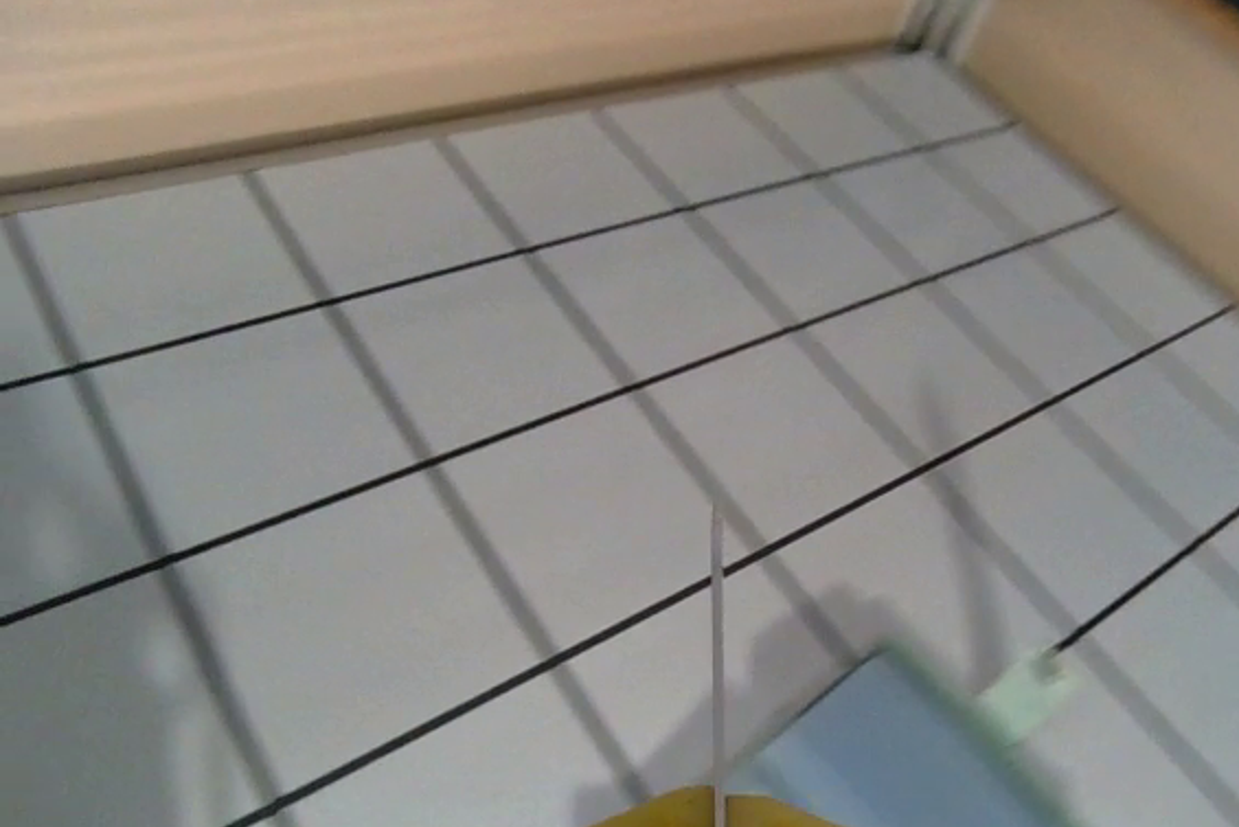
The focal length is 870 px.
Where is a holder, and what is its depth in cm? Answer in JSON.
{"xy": [922, 784], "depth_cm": 30.7}
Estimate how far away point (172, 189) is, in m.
0.403
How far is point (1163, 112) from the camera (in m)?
0.591
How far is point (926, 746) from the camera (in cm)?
31.6
